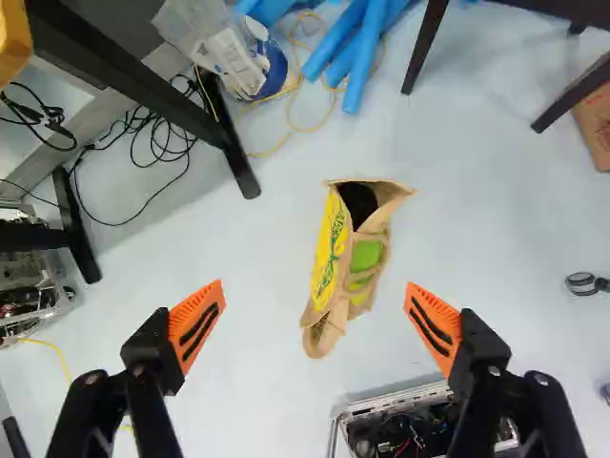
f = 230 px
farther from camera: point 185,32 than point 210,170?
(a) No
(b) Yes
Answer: (a) No
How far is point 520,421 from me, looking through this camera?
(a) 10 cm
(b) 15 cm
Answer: (a) 10 cm
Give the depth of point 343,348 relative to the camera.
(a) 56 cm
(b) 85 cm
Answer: (b) 85 cm
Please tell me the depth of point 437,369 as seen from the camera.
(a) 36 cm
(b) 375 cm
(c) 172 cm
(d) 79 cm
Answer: (d) 79 cm
